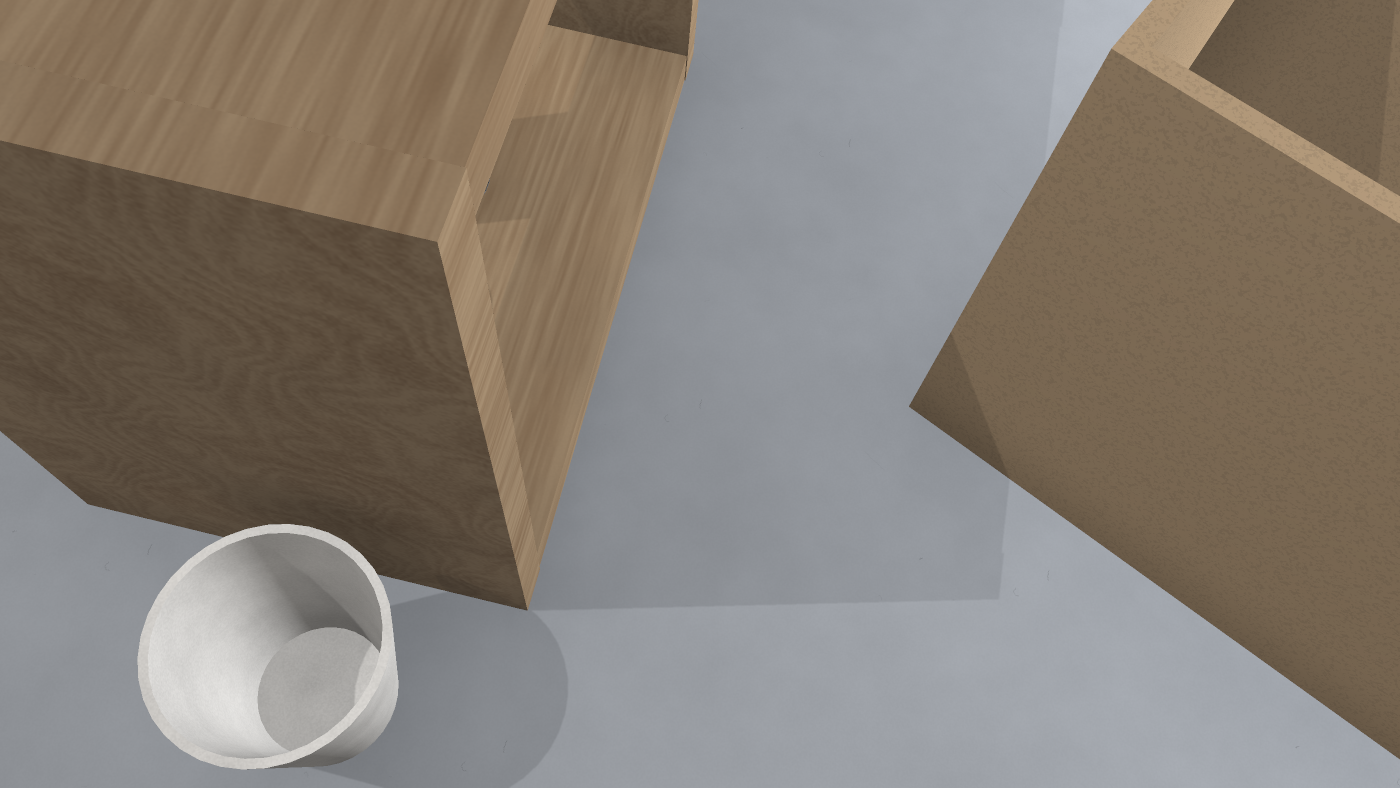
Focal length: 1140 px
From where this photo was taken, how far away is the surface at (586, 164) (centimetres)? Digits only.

51.3

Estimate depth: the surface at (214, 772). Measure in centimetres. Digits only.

40.8

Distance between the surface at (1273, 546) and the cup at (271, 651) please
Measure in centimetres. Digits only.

36.2

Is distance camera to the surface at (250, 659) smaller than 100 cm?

yes

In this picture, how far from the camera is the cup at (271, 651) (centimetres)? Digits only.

42.1

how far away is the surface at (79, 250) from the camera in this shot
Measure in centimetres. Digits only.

24.4

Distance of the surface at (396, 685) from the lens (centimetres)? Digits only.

40.7

